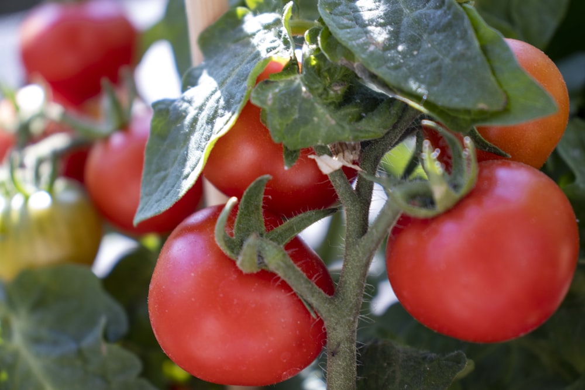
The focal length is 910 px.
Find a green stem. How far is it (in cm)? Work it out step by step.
Location: (295, 277)
Edges: (254, 237), (334, 317)
Apparent span = √((334 - 254)² + (317 - 237)²) = 113 px
Actual span ≈ 3.0 cm
Distance from the camera = focal length × actual span / apparent span = 910 × 3.0 / 113 = 24.2 cm
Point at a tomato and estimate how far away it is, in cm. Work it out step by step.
Location: (489, 258)
Edges: (408, 310), (570, 203)
Apparent span = √((570 - 408)² + (310 - 203)²) = 194 px
Actual span ≈ 4.8 cm
Distance from the camera = focal length × actual span / apparent span = 910 × 4.8 / 194 = 22.5 cm
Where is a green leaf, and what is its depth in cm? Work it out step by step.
Location: (207, 104)
Edges: (135, 220), (265, 13)
Apparent span = √((265 - 135)² + (220 - 13)²) = 244 px
Actual span ≈ 7.2 cm
Distance from the camera = focal length × actual span / apparent span = 910 × 7.2 / 244 = 26.9 cm
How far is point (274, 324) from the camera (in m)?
0.250
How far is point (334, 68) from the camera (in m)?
0.250
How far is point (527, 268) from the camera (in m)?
0.222
